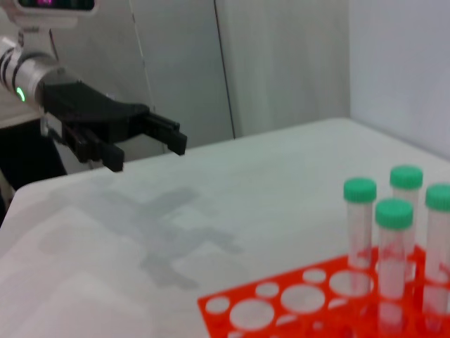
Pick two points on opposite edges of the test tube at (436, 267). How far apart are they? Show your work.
Physical span: about 8.5 cm
Edges: (435, 314), (439, 184)
Span in the image = sqrt((439 - 435)^2 + (314 - 184)^2) = 130 px
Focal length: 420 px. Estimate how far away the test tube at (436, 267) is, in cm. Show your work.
Distance from the camera = focal length * physical span / span in the image = 420 * 8.5 / 130 = 27.5 cm
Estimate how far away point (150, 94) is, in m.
1.77
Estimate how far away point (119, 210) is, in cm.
58.3
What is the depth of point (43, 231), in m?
0.55
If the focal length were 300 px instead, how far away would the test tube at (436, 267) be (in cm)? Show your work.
Distance from the camera = focal length * physical span / span in the image = 300 * 8.5 / 130 = 19.6 cm
